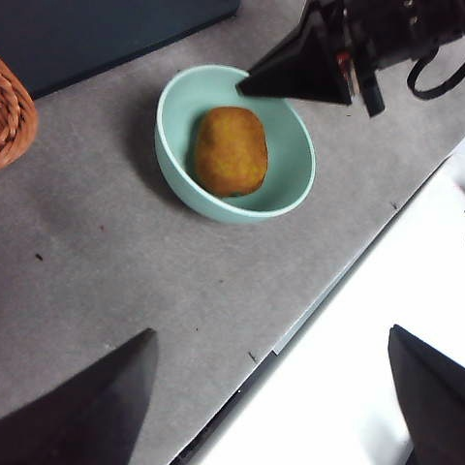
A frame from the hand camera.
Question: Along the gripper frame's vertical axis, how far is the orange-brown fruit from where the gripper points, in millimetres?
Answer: 16 millimetres up

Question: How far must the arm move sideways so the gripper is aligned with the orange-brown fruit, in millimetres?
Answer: 33 millimetres left

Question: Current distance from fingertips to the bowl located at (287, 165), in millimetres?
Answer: 244 millimetres

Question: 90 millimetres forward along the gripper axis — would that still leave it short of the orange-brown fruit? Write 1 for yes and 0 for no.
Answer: 1

